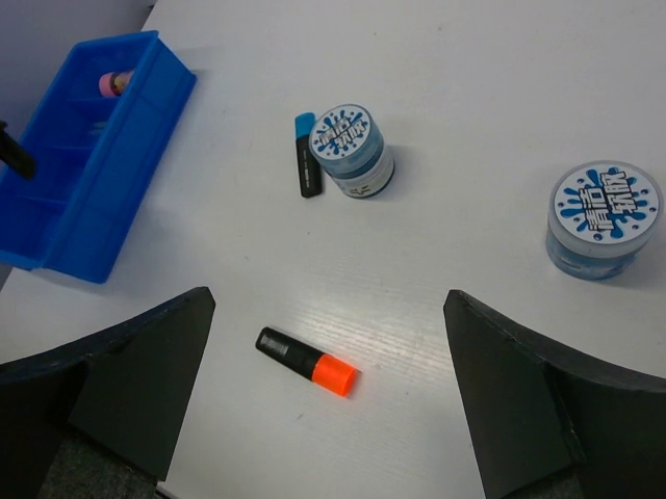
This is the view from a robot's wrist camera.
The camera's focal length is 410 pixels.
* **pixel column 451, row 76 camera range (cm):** 43.3
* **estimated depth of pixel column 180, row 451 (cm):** 39.6
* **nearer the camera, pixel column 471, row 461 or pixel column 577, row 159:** pixel column 471, row 461
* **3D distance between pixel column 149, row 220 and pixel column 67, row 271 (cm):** 11.2
